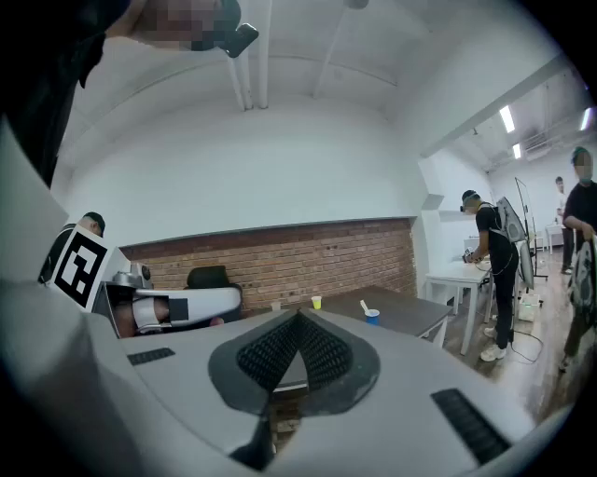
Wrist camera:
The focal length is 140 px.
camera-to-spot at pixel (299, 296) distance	1162 mm
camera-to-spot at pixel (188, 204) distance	980 mm
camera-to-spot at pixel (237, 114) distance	1137 mm
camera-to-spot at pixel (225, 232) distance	1046 mm
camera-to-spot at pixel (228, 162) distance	1067 mm
